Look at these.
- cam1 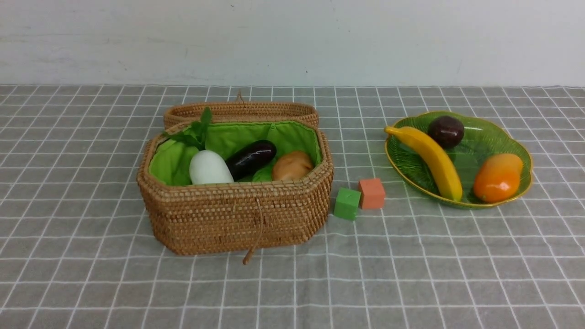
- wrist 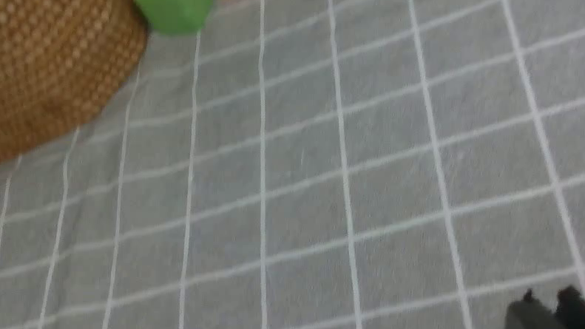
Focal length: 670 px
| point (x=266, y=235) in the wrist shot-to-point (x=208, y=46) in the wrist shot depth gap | 4.1 inches |
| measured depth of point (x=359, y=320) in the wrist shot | 12.1 inches |
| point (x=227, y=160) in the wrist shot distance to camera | 15.7 inches |
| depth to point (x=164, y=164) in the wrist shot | 16.5 inches |
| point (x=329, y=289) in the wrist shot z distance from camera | 12.7 inches |
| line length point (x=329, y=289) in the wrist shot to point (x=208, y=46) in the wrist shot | 8.3 inches |
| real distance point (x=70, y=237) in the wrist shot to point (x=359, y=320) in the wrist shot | 8.1 inches |
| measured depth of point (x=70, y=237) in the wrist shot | 16.6 inches |
